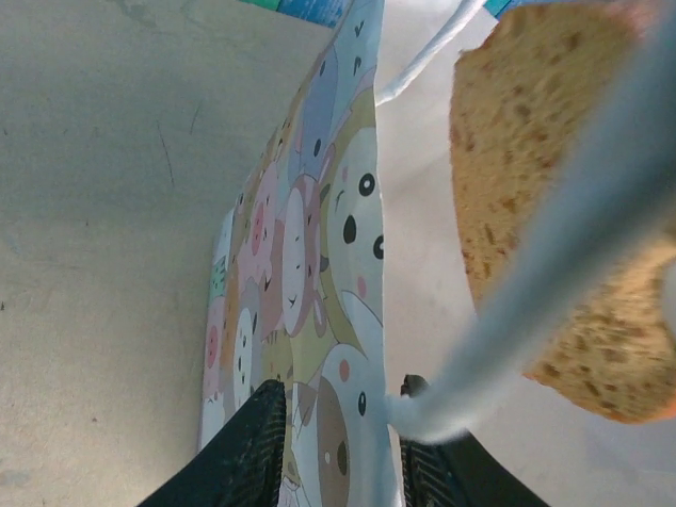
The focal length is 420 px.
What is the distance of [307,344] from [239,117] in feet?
1.082

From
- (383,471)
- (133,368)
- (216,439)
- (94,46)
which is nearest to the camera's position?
(216,439)

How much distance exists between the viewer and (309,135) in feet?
0.522

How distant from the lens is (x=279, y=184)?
0.190 metres

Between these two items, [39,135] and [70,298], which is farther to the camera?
[39,135]

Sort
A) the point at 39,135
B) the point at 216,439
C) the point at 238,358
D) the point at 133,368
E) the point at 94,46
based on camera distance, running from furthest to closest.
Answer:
the point at 94,46 → the point at 39,135 → the point at 133,368 → the point at 238,358 → the point at 216,439

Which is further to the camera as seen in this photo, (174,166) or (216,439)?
(174,166)

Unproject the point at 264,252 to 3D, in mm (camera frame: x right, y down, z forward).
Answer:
(-34, 0, 195)

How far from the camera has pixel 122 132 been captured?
0.345 metres

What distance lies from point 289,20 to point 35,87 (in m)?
0.279

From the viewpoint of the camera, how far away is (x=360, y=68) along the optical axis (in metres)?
0.126

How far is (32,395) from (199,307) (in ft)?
0.387

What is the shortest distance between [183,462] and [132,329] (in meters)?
0.100

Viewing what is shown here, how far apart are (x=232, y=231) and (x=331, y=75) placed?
6.06 inches

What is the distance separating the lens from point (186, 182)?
357mm

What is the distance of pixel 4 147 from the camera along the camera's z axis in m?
0.301

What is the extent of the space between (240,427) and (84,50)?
0.403 metres

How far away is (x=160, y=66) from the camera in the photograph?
1.255ft

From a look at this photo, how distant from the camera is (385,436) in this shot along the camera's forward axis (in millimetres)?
88

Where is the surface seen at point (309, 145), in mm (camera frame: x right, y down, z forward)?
(-11, -41, 157)

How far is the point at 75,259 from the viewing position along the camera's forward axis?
298mm

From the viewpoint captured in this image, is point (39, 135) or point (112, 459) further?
point (39, 135)

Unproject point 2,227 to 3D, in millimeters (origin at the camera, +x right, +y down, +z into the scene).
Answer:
(-231, -18, 284)
